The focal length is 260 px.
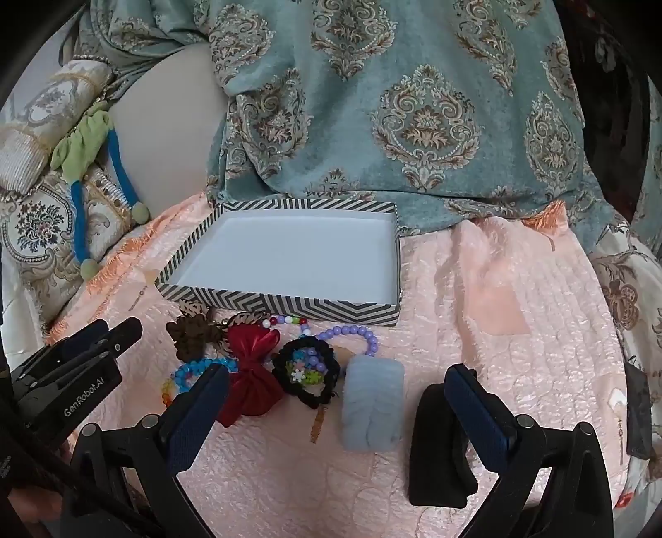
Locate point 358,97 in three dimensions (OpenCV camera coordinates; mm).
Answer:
(49, -375, 380)

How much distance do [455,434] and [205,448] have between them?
21.4cm

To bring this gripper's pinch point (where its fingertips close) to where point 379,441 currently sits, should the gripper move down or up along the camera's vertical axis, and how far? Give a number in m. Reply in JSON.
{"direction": "down", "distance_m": 0.070}

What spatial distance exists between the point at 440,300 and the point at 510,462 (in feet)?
0.848

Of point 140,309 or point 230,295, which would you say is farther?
point 140,309

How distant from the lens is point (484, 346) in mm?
219

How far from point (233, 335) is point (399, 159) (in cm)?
40.5

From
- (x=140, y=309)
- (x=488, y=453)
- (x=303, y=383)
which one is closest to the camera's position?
(x=488, y=453)

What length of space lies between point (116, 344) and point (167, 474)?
13.6 cm

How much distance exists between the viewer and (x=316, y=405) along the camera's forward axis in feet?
0.687

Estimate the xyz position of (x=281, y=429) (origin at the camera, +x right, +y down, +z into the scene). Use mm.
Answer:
(-45, 119, 198)

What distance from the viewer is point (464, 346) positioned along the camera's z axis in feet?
0.776

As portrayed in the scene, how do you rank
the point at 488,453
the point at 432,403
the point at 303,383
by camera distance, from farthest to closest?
1. the point at 303,383
2. the point at 432,403
3. the point at 488,453

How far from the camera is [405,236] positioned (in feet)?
1.293

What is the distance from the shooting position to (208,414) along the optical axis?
0.267 ft

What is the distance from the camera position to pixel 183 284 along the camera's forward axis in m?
0.346

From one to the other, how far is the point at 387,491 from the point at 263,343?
17.0 cm

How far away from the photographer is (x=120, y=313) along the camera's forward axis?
32.3cm

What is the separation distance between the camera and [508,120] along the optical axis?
0.302 meters

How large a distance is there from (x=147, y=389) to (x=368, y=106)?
56.8 centimetres

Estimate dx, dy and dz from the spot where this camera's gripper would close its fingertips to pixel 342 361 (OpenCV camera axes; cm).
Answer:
(0.8, 3.1, 11.9)

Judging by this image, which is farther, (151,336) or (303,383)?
(151,336)

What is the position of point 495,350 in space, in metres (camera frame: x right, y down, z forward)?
(0.174, 0.061, 0.230)

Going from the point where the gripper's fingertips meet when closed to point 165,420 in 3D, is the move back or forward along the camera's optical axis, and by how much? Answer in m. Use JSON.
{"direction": "back", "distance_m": 0.067}

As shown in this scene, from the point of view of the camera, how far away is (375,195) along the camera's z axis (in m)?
0.445

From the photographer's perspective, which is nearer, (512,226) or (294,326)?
(294,326)

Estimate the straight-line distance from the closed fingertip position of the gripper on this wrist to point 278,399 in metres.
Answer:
0.107
